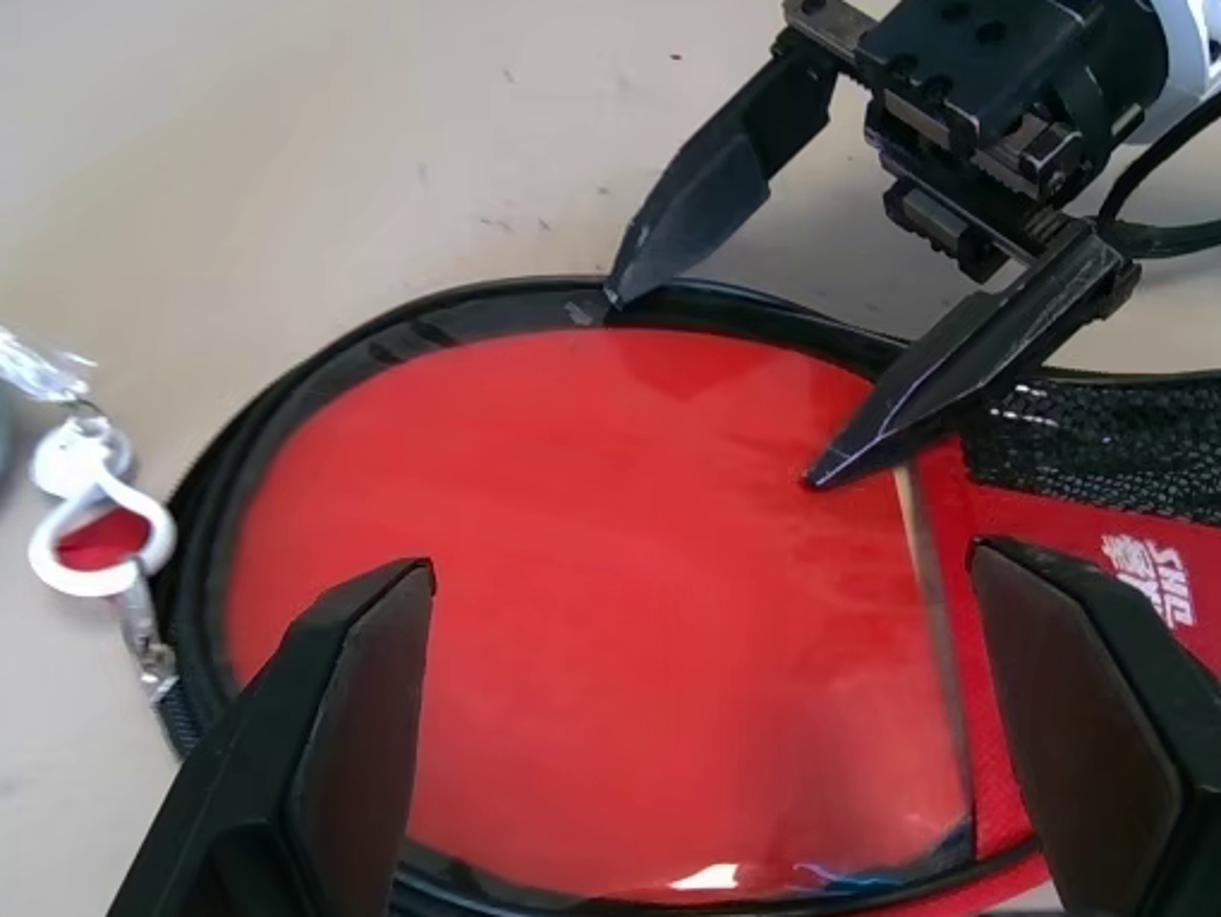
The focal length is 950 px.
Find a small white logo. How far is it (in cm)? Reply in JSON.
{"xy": [1147, 566], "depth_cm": 20.9}
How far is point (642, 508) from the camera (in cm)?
21.9
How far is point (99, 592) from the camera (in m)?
0.197
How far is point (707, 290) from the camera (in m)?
0.265
